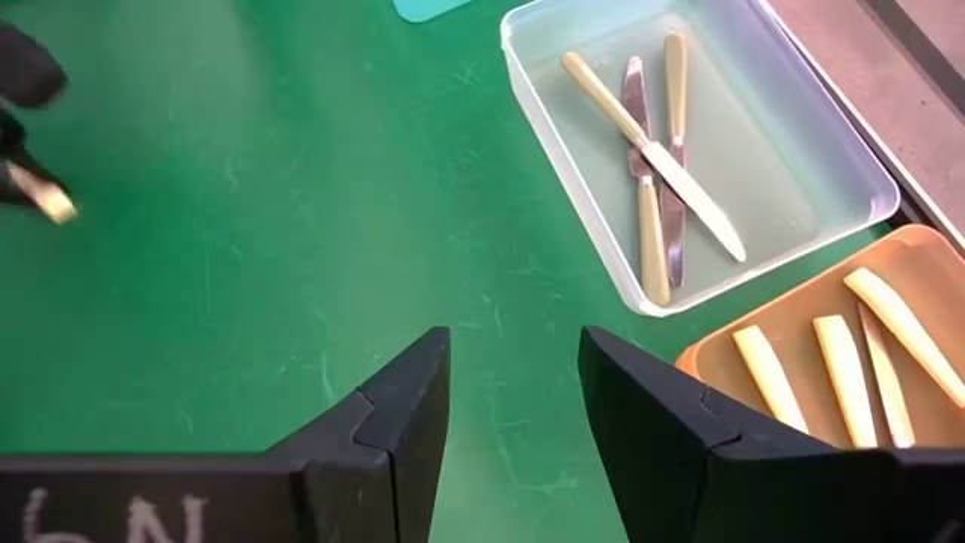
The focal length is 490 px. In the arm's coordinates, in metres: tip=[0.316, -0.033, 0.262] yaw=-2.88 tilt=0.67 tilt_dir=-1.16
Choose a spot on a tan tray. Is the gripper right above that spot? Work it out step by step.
Tan tray: at (912, 258)
Spot straight below the gripper: (533, 403)
Error right in the picture ≈ 0.260 m
Error up in the picture ≈ 0.093 m
Picture right, in the arm's axes = (cos(yaw), sin(yaw)) = (cos(-2.88), sin(-2.88)) = (-0.966, -0.259)
Picture up, in the arm's axes = (-sin(yaw), cos(yaw)) = (0.259, -0.966)
Move = error right × picture right + error up × picture up = 0.260 × (-0.966, -0.259) + 0.093 × (0.259, -0.966) = (-0.227, -0.157) m
Goal = tip + move = (0.316, -0.033) + (-0.227, -0.157) = (0.089, -0.190) m
Length of the move = √((-0.227)² + (-0.157)²) = 0.276 m
Lined up (within 0.02 m)? 0.276 ≥ 0.02, so no
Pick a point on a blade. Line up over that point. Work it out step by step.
Blade: at (635, 95)
Spot straight below the gripper: (533, 403)
Error right in the picture ≈ 0.094 m
Error up in the picture ≈ 0.253 m
Picture right, in the arm's axes = (cos(yaw), sin(yaw)) = (cos(-2.88), sin(-2.88)) = (-0.966, -0.259)
Picture up, in the arm's axes = (-sin(yaw), cos(yaw)) = (0.259, -0.966)
Move = error right × picture right + error up × picture up = 0.094 × (-0.966, -0.259) + 0.253 × (0.259, -0.966) = (-0.025, -0.269) m
Goal = tip + move = (0.316, -0.033) + (-0.025, -0.269) = (0.291, -0.302) m
Length of the move = √((-0.025)² + (-0.269)²) = 0.270 m
Already lined up (within 0.02 m)? 0.270 ≥ 0.02, so no
